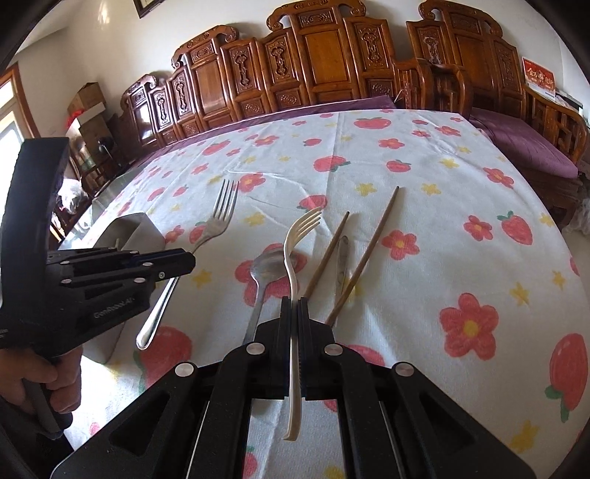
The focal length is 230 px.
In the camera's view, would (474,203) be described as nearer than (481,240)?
No

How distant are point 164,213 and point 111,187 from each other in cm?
69.4

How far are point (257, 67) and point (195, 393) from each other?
136.5 centimetres

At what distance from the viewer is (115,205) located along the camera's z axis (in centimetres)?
51.2

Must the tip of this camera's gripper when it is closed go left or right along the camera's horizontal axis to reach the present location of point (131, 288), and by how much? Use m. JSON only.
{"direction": "left", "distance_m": 0.089}

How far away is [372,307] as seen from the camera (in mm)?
161

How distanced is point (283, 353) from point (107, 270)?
15.4 centimetres

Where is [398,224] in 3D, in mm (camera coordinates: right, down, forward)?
(103, -24, 207)

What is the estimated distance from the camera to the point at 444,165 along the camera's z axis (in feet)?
0.830

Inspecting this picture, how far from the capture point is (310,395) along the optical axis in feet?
0.217

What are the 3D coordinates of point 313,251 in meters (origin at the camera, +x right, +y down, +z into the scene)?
(0.018, 0.003, 0.211)

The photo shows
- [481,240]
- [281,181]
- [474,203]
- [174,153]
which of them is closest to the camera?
[481,240]

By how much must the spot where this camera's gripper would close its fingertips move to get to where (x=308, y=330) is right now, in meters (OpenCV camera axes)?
(0.005, -0.002, -0.038)

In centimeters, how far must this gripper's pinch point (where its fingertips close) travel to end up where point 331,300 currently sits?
5.3

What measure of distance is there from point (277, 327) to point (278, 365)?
0.079 feet

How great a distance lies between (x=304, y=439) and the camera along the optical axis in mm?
108

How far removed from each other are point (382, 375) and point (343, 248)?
5.68 inches

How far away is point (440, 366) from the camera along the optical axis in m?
0.115

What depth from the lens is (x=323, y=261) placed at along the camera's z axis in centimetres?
19.9

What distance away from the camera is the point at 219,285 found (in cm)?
21.3

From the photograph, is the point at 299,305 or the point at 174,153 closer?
the point at 299,305

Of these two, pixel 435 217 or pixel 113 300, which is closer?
pixel 113 300

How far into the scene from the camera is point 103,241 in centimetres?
27.1

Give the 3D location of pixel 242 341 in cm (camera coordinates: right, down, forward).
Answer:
(-4.1, 7.4, 16.8)

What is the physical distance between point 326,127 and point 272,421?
485 millimetres

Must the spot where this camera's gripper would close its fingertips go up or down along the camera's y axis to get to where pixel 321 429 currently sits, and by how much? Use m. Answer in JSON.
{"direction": "down", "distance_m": 0.079}

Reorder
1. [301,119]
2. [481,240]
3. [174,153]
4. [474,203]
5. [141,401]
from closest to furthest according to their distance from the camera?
[141,401] → [481,240] → [474,203] → [301,119] → [174,153]
